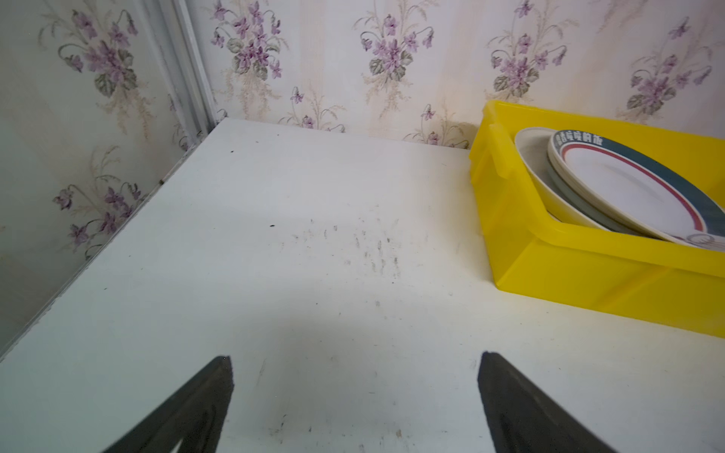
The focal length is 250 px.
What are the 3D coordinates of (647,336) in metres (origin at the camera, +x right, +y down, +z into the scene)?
(0.277, 0.101, 0.242)

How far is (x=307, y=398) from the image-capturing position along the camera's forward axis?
0.612ft

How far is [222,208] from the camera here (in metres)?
0.307

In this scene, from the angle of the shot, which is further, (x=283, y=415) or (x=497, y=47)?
(x=497, y=47)

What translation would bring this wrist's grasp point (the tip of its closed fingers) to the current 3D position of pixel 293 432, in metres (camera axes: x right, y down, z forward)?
(-0.043, 0.082, 0.078)

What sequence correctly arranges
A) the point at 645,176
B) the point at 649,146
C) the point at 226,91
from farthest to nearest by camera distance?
the point at 226,91
the point at 649,146
the point at 645,176

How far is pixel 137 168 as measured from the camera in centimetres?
35.8

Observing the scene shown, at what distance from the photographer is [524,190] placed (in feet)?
0.713

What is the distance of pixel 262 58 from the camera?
0.429 metres

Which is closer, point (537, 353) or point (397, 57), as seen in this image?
point (537, 353)

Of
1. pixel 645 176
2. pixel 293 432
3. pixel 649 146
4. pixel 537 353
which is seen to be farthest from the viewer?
pixel 649 146

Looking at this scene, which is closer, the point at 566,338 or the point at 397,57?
the point at 566,338

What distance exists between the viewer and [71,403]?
6.77 inches

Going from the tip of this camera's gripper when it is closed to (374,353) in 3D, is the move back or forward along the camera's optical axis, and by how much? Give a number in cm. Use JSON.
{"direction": "forward", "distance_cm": 11.8}

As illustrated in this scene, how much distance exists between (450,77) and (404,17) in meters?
0.114

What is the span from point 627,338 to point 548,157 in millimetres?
187

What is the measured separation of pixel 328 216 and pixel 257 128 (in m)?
0.239

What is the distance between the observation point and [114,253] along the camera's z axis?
0.252m

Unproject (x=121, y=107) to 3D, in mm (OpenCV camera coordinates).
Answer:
(-305, -140, 326)

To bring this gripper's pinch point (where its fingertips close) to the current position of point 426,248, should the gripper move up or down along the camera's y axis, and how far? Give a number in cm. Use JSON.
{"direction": "up", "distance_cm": 2.4}

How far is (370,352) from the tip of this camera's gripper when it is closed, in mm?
129

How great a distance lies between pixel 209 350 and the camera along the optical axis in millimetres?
201

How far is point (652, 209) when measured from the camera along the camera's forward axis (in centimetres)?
27.6

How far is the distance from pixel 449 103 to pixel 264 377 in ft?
1.517

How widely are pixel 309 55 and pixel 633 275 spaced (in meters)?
0.480

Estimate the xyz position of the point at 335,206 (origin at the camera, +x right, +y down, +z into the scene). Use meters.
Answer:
(-0.028, -0.020, 0.327)
